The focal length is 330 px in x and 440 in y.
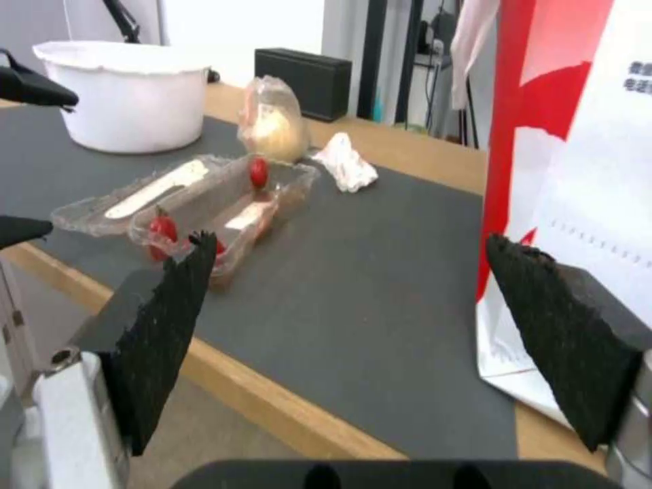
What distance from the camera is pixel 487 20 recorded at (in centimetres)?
26.5

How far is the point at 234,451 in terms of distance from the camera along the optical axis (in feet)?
3.398

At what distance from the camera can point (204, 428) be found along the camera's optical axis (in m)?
1.081

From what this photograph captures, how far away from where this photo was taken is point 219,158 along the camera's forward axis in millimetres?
497

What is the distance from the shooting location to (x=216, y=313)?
26.6 centimetres

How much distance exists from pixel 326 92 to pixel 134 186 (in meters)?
0.459

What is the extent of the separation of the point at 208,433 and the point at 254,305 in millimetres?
961

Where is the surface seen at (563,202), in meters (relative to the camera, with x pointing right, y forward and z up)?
(0.138, 0.191, 0.017)

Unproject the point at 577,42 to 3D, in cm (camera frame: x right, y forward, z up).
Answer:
(13.9, 18.2, 8.3)

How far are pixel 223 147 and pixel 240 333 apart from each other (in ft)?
1.133

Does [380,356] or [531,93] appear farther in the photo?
[380,356]

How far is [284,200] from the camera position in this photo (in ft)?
1.182

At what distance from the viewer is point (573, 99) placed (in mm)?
182

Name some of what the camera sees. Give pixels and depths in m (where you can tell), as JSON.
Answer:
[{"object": "black box", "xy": [302, 81], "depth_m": 0.748}, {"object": "opened clear tray", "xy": [203, 196]}, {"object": "takeout bag", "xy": [584, 136], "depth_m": 0.180}, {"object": "clear cup", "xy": [274, 121]}, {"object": "crumpled tissue", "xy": [345, 161], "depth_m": 0.461}]

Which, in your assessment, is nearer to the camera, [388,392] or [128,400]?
[128,400]

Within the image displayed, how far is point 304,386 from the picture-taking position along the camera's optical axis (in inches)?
8.80

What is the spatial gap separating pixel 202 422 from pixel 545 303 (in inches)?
47.18
